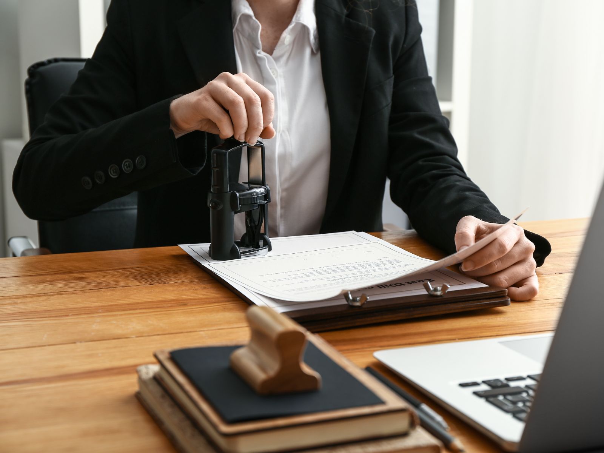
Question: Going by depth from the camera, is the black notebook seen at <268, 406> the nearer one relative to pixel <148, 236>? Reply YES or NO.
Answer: YES

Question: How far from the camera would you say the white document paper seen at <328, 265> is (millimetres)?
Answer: 898 millimetres

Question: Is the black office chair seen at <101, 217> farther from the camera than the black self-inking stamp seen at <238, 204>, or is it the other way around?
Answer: the black office chair

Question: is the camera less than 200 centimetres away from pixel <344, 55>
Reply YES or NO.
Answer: YES

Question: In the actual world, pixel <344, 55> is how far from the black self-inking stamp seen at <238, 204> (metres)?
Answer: 0.393 metres

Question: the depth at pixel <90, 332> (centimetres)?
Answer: 75.7 centimetres

